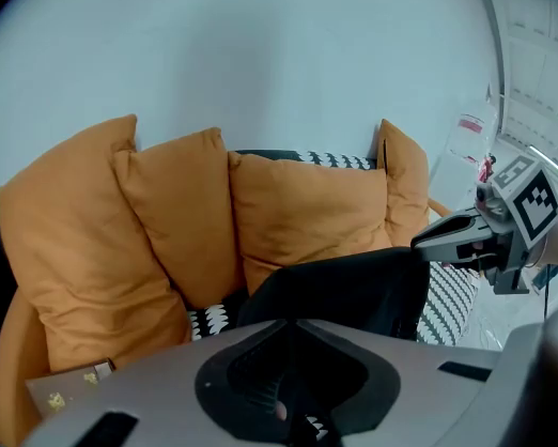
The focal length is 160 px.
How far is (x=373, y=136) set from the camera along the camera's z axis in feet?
1.68

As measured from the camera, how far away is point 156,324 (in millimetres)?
213

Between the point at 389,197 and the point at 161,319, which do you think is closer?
the point at 161,319

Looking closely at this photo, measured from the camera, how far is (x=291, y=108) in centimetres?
36.7

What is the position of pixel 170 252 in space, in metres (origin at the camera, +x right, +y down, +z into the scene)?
(-0.186, 0.046, 0.246)

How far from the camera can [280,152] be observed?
16.47 inches

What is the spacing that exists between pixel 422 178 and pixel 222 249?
762mm

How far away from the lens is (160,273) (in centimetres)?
25.0

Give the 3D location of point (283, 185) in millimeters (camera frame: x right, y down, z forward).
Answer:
(9, -72, 305)

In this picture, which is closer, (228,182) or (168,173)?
(168,173)

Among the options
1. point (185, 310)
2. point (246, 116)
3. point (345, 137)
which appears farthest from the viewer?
point (345, 137)

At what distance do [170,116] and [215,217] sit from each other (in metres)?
0.24

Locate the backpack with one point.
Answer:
(343,289)

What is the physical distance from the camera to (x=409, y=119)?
1.737 ft

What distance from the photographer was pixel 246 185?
0.962 ft

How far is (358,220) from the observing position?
0.38 metres

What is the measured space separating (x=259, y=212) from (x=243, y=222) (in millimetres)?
38

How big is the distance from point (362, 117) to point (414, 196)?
33.8 centimetres
